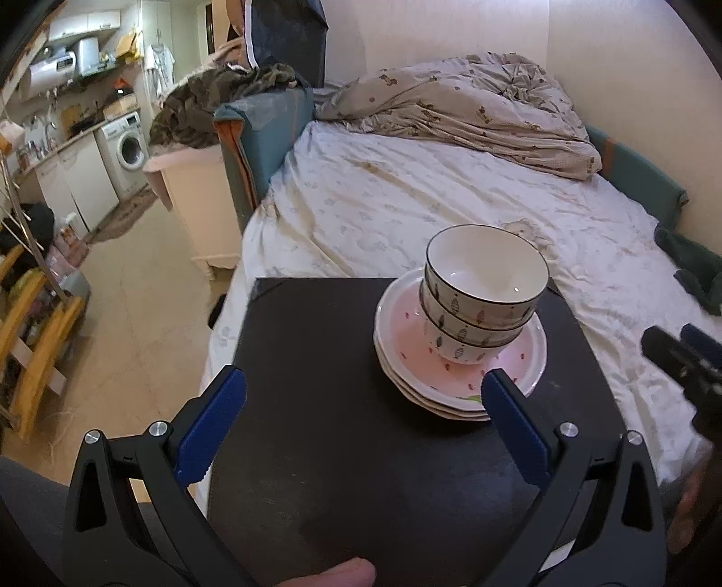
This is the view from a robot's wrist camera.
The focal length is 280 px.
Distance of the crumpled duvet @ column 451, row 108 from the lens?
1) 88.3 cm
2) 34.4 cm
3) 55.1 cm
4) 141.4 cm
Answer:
1
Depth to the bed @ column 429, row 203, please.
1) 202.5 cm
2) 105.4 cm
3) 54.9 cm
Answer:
3
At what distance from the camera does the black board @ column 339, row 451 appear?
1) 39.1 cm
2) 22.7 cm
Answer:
2
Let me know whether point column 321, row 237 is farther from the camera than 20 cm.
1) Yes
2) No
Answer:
1
